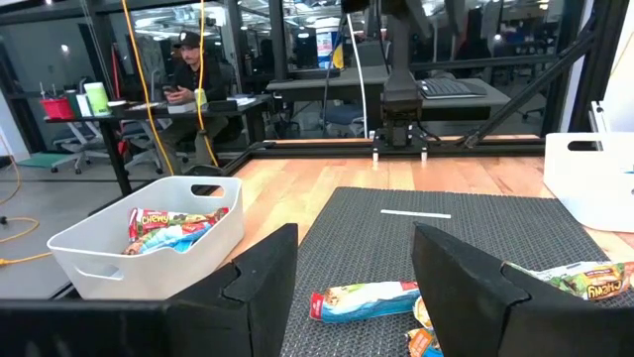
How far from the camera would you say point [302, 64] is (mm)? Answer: About 1311 mm
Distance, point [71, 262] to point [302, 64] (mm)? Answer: About 1156 mm
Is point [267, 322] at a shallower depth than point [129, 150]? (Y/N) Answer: Y
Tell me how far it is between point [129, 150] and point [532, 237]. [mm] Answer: About 3766 mm
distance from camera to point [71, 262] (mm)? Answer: About 313 mm
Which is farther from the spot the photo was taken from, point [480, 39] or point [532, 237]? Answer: Point [480, 39]
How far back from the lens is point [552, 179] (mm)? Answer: About 527 mm
